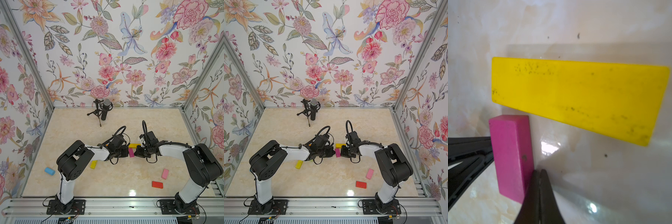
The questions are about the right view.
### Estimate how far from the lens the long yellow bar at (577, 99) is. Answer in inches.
The estimated depth of the long yellow bar at (577, 99) from the camera is 2.4 in.

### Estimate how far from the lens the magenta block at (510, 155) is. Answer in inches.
The estimated depth of the magenta block at (510, 155) from the camera is 3.5 in.

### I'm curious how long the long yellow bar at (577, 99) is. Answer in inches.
At full length, the long yellow bar at (577, 99) measures close to 3.6 in.

